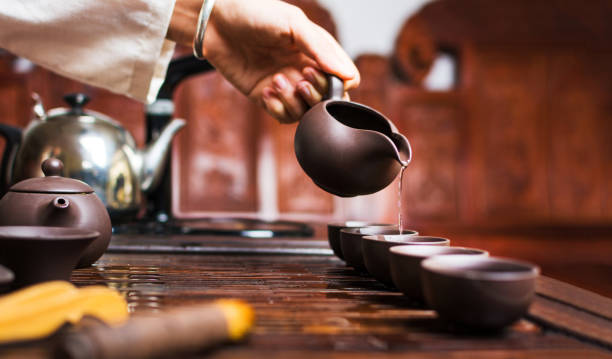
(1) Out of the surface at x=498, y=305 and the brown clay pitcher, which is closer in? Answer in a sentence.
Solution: Out of the surface at x=498, y=305 and the brown clay pitcher, closest to the camera is the surface at x=498, y=305.
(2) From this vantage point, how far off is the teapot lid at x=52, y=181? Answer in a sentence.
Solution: From where the picture was taken, the teapot lid at x=52, y=181 is about 24.4 inches away.
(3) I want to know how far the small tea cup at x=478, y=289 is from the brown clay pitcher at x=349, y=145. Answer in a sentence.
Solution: The real-world distance between the small tea cup at x=478, y=289 and the brown clay pitcher at x=349, y=145 is approximately 7.3 inches.
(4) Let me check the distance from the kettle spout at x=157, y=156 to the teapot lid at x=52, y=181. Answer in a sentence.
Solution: The kettle spout at x=157, y=156 and the teapot lid at x=52, y=181 sit about 13.3 inches from each other.
